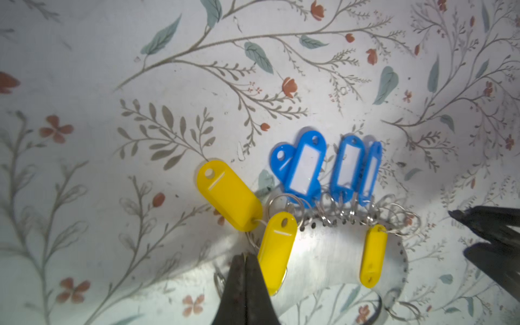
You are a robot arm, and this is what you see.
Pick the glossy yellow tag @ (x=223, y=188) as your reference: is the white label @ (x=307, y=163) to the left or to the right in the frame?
right
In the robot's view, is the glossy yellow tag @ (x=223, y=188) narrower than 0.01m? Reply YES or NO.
NO
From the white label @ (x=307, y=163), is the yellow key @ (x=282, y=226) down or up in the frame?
down
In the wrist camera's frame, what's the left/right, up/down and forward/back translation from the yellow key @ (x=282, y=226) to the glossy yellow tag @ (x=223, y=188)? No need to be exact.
0.04m to the left; 0.02m up; 0.00m forward
